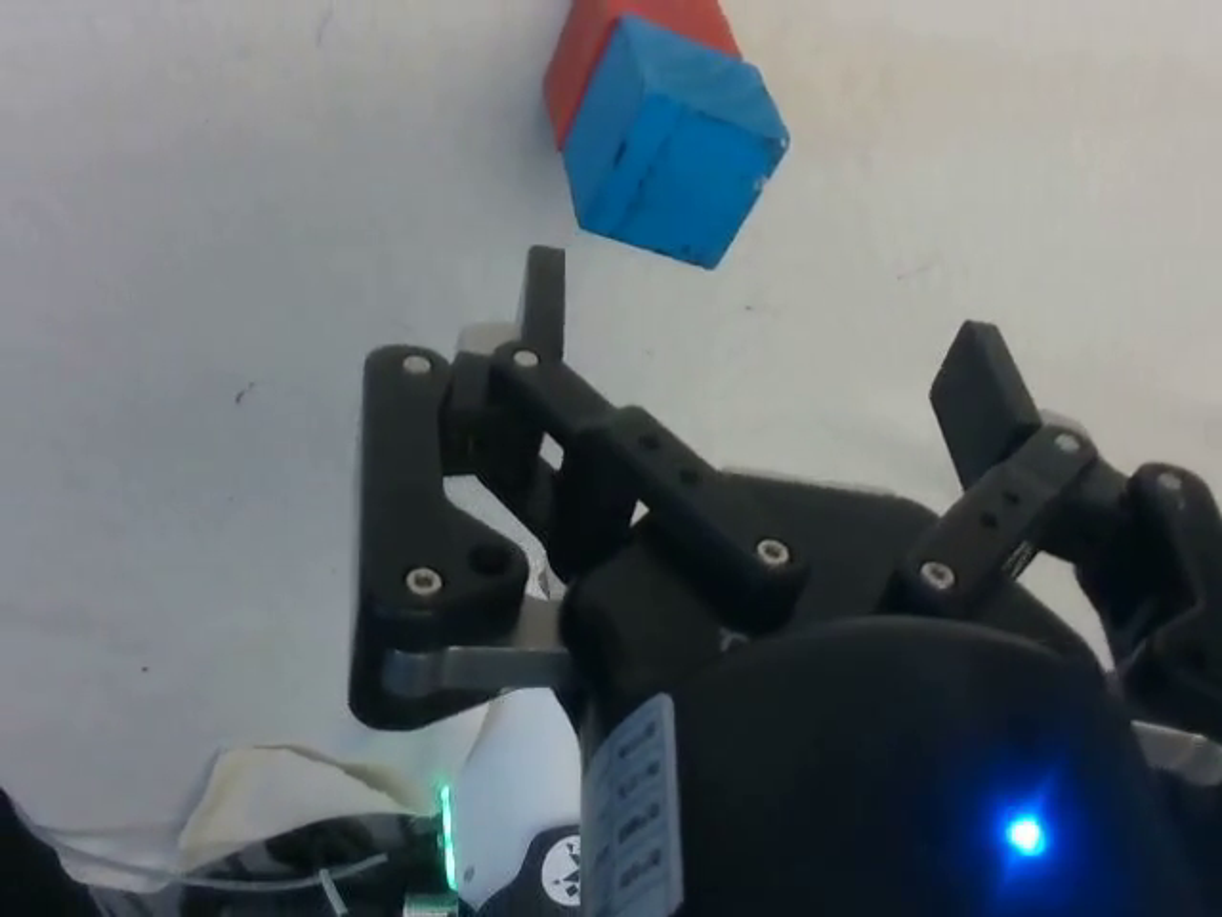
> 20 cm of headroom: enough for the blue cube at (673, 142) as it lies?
Yes.
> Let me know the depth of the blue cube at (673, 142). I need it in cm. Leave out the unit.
33.9
